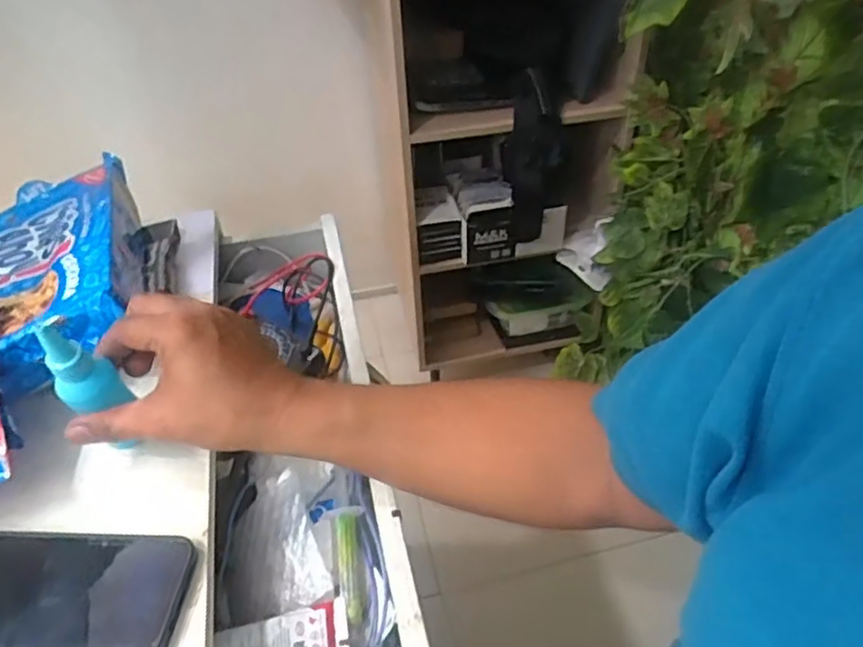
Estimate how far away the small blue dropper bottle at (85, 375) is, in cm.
41.3
